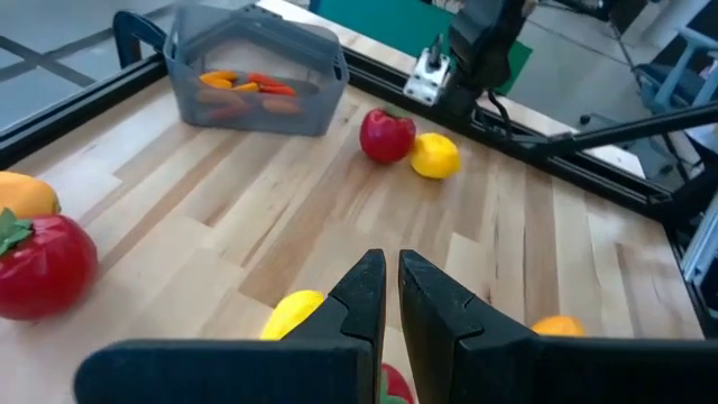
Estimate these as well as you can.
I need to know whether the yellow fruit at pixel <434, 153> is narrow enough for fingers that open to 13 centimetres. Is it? yes
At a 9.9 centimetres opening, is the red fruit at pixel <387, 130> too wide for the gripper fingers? no
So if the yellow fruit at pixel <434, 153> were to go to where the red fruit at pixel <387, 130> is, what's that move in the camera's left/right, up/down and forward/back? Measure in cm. left 5.8 centimetres, up 2.3 centimetres, back 1.8 centimetres
